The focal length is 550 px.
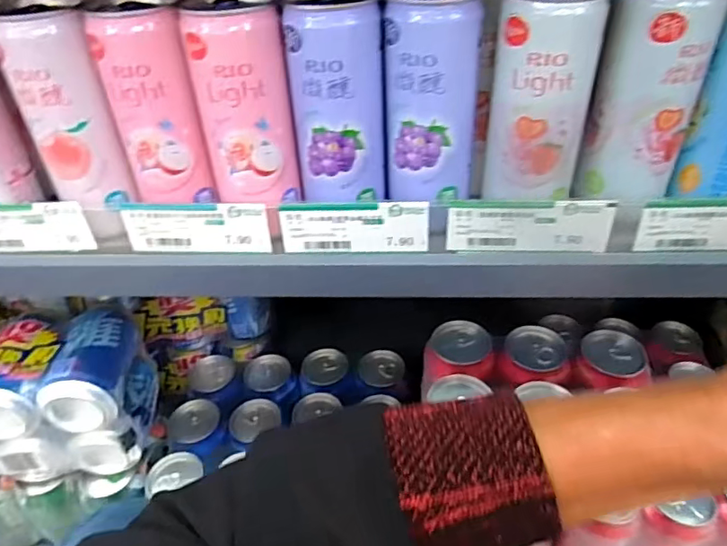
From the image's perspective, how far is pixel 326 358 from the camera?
2.097 feet

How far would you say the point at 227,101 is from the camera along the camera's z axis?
316 millimetres

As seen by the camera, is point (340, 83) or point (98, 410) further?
point (98, 410)

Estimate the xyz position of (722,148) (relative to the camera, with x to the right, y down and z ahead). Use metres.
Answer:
(0.224, -0.078, 0.340)

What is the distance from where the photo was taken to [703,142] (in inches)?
13.65

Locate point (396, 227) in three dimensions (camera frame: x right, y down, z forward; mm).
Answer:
(21, -29, 350)

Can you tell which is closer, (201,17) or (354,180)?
(201,17)

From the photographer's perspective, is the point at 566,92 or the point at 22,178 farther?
the point at 22,178

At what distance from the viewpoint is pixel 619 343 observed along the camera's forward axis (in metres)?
0.477

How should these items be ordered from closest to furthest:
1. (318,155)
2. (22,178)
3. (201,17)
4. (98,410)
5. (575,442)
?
(575,442)
(201,17)
(318,155)
(22,178)
(98,410)

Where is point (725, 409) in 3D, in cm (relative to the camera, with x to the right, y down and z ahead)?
(11.8, 4.4, 17.7)

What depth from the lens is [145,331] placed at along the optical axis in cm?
62.1

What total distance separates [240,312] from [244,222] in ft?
0.957

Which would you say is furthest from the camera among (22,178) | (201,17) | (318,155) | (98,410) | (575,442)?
(98,410)

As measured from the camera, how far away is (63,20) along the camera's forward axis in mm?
313

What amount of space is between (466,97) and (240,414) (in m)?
0.415

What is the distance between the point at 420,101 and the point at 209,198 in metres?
0.155

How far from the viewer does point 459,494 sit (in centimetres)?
18.9

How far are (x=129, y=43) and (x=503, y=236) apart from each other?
249mm

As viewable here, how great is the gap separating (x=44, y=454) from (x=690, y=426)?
0.532 meters

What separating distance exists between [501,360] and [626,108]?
24.1 cm

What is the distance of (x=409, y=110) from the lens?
0.324 metres

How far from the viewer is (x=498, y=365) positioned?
48.7cm
